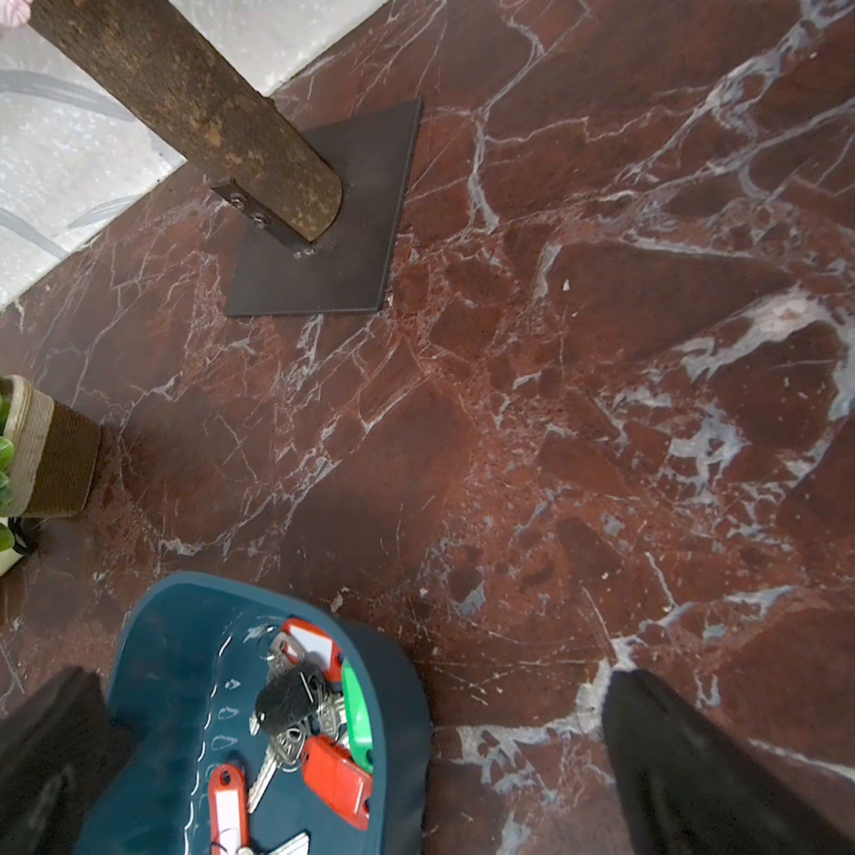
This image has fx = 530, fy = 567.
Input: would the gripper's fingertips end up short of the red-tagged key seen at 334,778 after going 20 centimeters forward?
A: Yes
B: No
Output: B
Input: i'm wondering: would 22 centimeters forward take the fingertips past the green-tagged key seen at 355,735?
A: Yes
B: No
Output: A
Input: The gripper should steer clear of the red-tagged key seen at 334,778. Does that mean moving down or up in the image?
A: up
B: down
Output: A
